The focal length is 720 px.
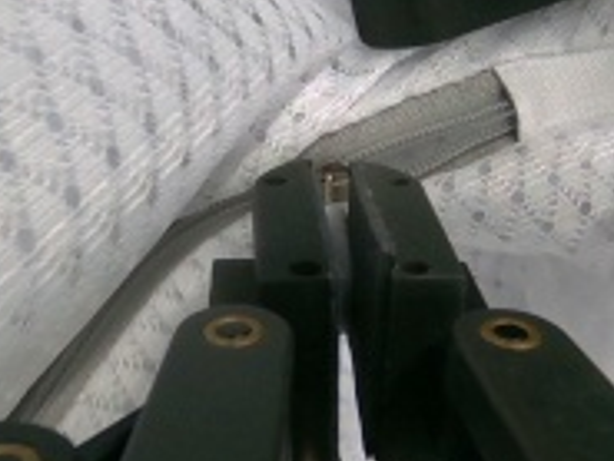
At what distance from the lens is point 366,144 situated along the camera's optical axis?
0.139 meters

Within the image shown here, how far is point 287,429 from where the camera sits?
2.53 inches

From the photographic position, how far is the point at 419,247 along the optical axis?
0.087 metres

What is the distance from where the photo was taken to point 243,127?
0.418 feet

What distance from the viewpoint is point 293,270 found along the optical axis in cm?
8.7

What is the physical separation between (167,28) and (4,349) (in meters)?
0.060

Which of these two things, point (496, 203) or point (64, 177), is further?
point (496, 203)

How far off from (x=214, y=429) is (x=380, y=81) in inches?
3.59

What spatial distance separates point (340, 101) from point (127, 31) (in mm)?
41

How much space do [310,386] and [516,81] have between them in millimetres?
82

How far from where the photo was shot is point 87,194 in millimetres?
110

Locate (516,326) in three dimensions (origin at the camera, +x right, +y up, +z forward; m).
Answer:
(0.022, -0.010, 0.078)

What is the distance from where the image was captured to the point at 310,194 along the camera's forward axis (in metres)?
0.104

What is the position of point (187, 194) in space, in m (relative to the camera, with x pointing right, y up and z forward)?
(-0.019, 0.006, 0.112)

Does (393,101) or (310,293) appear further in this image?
(393,101)

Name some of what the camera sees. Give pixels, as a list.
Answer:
- grey band [443,124]

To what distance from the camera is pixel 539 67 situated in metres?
0.142

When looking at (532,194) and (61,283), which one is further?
(532,194)
